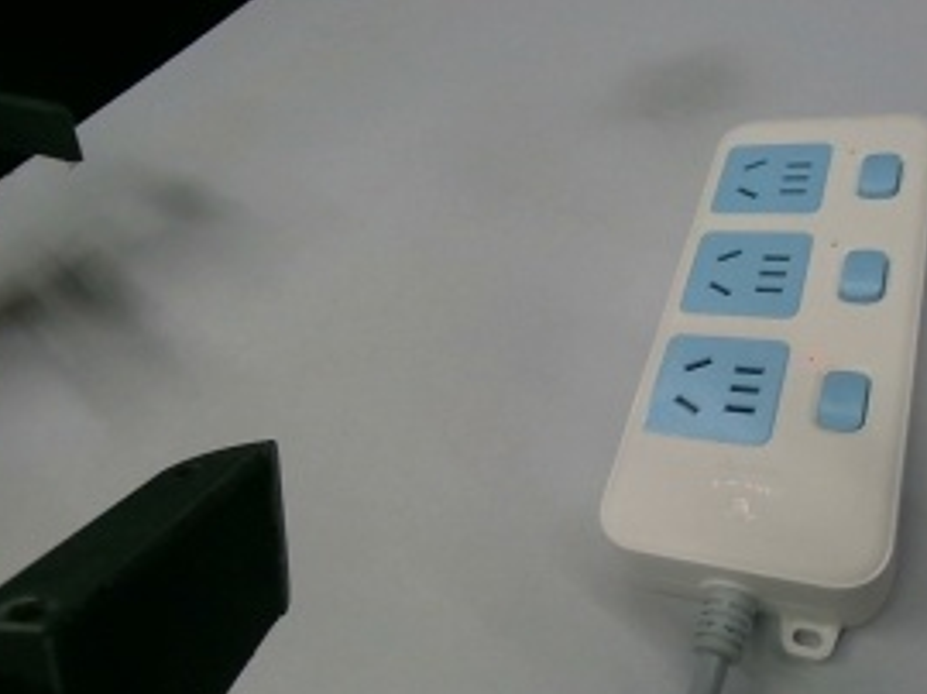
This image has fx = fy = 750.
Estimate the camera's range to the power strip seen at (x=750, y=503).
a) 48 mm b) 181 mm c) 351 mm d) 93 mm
b) 181 mm
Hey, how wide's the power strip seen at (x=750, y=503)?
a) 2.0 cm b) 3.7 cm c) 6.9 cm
c) 6.9 cm
